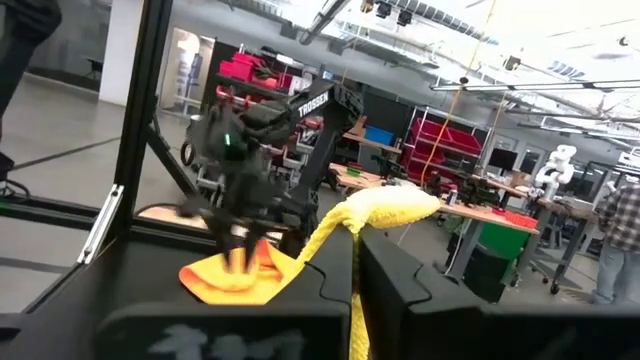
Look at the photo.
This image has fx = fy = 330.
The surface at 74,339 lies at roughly 39.1 cm from the camera.
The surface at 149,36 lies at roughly 54.8 cm from the camera.
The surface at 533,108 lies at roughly 479.8 cm from the camera.
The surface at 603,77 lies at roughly 404.0 cm from the camera.
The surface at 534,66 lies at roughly 432.3 cm from the camera.
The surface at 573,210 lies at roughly 309.7 cm from the camera.
